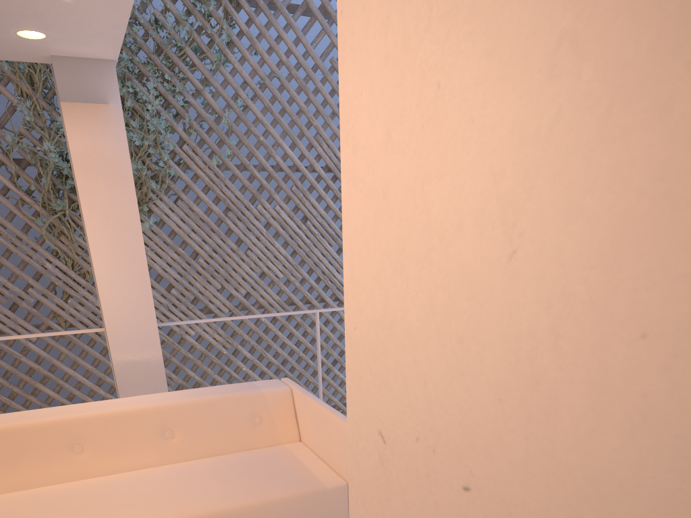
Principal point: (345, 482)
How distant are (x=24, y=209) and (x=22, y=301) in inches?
60.0

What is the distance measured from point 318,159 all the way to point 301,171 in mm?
167

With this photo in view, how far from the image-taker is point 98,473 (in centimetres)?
140

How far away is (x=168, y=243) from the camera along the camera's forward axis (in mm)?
3094

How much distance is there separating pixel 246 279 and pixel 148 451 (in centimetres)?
226

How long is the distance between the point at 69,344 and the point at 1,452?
2.02 metres

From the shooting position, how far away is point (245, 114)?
10.2 feet

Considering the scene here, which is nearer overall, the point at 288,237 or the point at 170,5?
the point at 170,5

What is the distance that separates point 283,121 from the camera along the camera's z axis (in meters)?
3.18

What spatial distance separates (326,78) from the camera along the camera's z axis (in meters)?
3.23

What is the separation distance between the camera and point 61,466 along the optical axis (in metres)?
1.37

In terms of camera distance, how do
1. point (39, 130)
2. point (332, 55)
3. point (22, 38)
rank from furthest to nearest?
point (332, 55)
point (39, 130)
point (22, 38)

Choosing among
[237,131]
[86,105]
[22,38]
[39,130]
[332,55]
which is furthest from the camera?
[332,55]

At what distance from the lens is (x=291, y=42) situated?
3.05m

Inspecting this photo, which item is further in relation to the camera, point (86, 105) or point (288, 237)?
point (288, 237)

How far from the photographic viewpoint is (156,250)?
307 centimetres

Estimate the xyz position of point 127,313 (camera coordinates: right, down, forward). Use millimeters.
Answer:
(-656, -506, 1669)

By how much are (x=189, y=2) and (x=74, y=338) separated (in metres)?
1.77

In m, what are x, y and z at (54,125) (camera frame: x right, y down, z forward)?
(-1.36, -1.67, 2.61)

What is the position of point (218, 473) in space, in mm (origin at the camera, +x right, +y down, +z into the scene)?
(-313, -22, 1372)

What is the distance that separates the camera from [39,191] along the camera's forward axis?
272 cm

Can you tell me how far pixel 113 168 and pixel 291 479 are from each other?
101 centimetres

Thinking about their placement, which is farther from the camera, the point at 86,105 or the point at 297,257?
the point at 297,257
